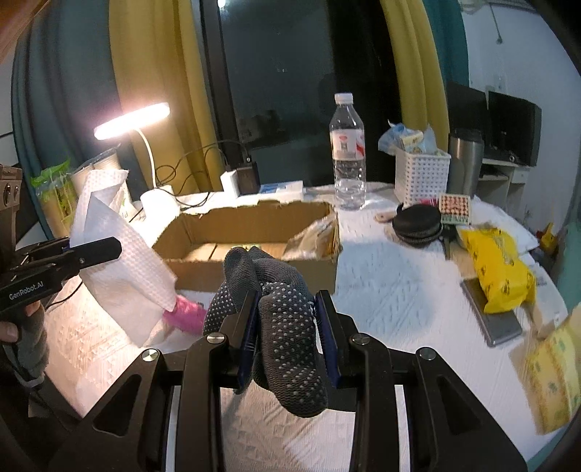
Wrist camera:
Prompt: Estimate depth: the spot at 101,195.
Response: 152 mm

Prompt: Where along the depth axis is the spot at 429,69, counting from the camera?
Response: 586 mm

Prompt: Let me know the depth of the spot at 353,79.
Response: 779 mm

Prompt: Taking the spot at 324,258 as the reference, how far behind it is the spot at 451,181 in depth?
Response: 145 mm

